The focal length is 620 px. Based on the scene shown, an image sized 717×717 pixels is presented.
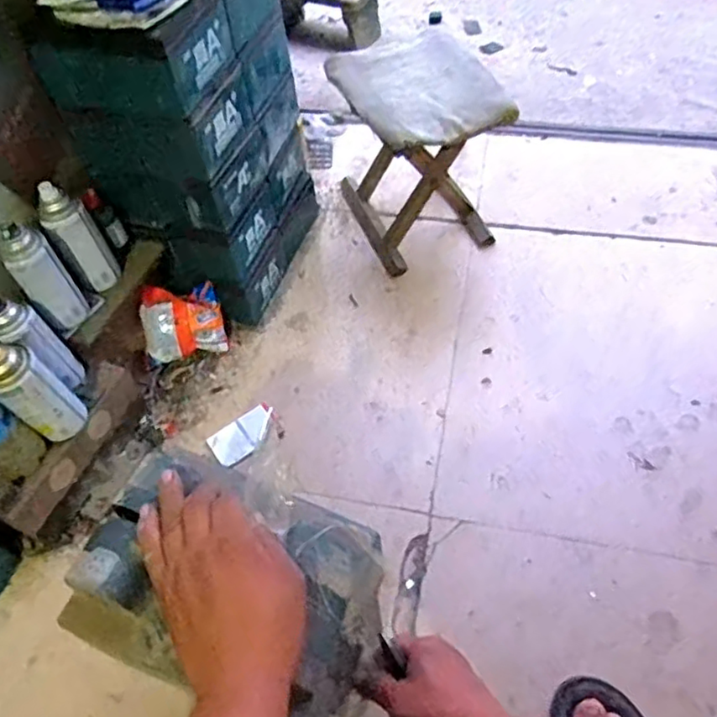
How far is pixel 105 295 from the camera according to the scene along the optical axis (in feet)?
2.966

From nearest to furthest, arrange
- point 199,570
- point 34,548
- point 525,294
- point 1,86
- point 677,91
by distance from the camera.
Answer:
1. point 199,570
2. point 1,86
3. point 34,548
4. point 525,294
5. point 677,91

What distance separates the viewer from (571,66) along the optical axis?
1.558 metres

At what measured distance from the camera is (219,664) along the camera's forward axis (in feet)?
1.273

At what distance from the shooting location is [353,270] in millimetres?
1138

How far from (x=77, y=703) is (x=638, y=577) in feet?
2.311

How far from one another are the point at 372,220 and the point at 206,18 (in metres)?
0.486

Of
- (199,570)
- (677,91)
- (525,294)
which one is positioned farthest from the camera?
(677,91)

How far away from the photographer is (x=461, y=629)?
77.2 cm

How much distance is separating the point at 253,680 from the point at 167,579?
9.5 centimetres

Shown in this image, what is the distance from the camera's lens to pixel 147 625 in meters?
0.475

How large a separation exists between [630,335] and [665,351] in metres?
0.057

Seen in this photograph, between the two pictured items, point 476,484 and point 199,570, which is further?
point 476,484

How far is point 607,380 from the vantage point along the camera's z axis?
37.67 inches

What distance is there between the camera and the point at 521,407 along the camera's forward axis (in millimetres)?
941

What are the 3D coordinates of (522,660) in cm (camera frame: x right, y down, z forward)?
(19.7, 36.2, 74.6)

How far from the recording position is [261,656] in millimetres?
388

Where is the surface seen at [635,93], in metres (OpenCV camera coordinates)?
(0.668, -0.640, 1.506)

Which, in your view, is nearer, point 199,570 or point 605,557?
point 199,570

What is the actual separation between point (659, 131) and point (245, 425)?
107.8 cm

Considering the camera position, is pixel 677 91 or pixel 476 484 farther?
pixel 677 91

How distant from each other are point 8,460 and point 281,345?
43.4 cm

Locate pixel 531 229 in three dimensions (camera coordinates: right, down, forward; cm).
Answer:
(32.4, -24.1, 116.4)
